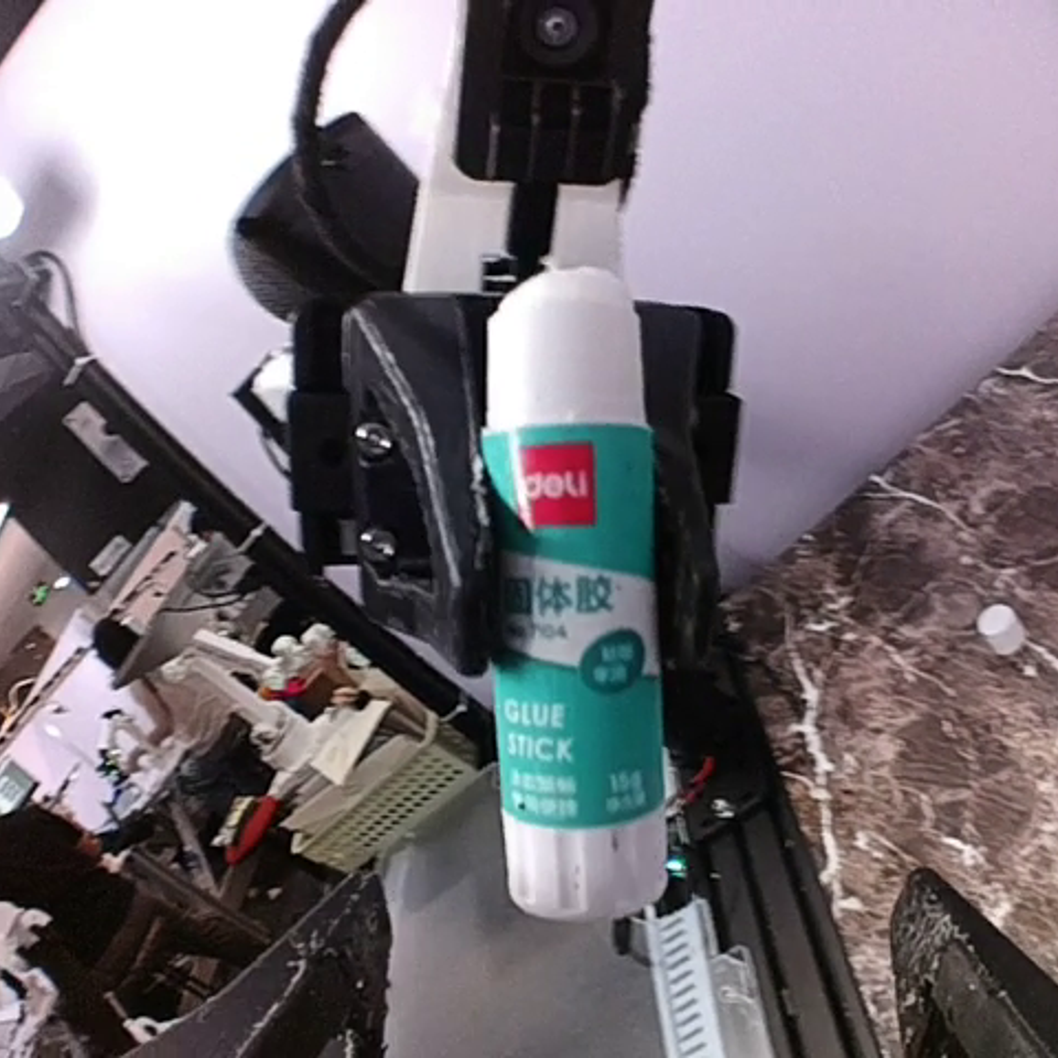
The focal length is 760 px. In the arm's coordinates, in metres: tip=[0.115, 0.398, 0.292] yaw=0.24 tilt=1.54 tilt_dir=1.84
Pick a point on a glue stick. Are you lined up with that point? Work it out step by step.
Glue stick: pixel (567, 450)
Where the gripper would land if it went straight down: (641, 914)
Gap right in the picture ≈ 0.029 m, after correcting for the viewing angle (in raw pixels, the point is left of the landing spot)
Gap up in the picture ≈ 0.027 m
Picture right, in the arm's axes = (cos(yaw), sin(yaw)) = (cos(0.24), sin(0.24)) = (0.971, 0.238)
Picture up, in the arm's axes = (-sin(yaw), cos(yaw)) = (-0.238, 0.971)
Move = gap right * picture right + gap up * picture up = 0.029 * (0.971, 0.238) + 0.027 * (-0.238, 0.971) = (0.022, 0.033) m
Goal = tip + move = (0.115, 0.398) + (0.022, 0.033) = (0.137, 0.431) m
Distance to move = sqrt(0.022^2 + 0.033^2) = 0.040 m
Lined up (within 0.02 m)? 0.040 >= 0.02, so no
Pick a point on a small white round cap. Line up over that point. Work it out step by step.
Small white round cap: pixel (999, 627)
Where the gripper would land if it went straight down: (641, 914)
Gap right in the picture ≈ 0.062 m
Gap up in the picture ≈ 0.287 m
Picture right, in the arm's axes = (cos(yaw), sin(yaw)) = (cos(0.24), sin(0.24)) = (0.971, 0.238)
Picture up, in the arm's axes = (-sin(yaw), cos(yaw)) = (-0.238, 0.971)
Move = gap right * picture right + gap up * picture up = 0.062 * (0.971, 0.238) + 0.287 * (-0.238, 0.971) = (-0.008, 0.293) m
Goal = tip + move = (0.115, 0.398) + (-0.008, 0.293) = (0.107, 0.691) m
Distance to move = sqrt((-0.008)^2 + 0.293^2) = 0.293 m
Lined up already (within 0.02 m)? 0.293 >= 0.02, so no
